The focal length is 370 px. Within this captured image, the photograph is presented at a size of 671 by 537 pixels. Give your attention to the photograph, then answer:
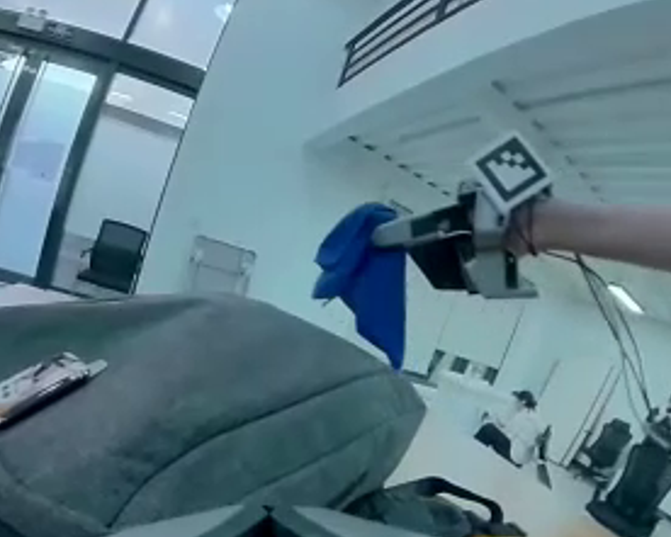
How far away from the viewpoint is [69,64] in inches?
117.15

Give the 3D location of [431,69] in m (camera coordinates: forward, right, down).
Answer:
(2.300, 0.641, -1.283)

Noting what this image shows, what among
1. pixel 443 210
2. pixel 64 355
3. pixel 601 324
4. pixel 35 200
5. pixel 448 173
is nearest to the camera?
pixel 64 355

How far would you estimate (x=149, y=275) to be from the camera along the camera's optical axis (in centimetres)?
327.5

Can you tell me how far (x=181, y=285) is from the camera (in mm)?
3412

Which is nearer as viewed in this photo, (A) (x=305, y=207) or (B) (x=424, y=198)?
(A) (x=305, y=207)

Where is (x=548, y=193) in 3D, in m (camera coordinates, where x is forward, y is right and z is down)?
(0.361, 0.215, -0.079)

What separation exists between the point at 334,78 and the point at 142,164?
2268 millimetres

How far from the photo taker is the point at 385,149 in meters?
4.13

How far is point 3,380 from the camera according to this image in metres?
0.17

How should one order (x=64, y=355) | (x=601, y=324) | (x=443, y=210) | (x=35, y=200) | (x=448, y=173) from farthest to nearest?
(x=601, y=324), (x=448, y=173), (x=35, y=200), (x=443, y=210), (x=64, y=355)

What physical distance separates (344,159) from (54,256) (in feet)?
10.70

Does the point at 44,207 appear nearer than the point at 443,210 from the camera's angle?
No

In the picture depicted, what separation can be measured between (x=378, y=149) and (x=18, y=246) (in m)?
4.00

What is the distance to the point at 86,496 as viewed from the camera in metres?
0.11

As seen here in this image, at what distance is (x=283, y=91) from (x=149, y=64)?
1.42m

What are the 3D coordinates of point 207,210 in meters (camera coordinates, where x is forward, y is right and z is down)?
(3.509, -1.246, -0.605)

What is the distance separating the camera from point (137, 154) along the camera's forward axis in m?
3.40

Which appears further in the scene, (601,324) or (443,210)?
(601,324)

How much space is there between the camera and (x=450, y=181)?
432.2 centimetres

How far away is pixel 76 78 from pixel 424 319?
502.7cm

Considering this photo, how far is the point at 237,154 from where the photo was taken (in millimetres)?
3605

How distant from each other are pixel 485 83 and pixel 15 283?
434.5 centimetres
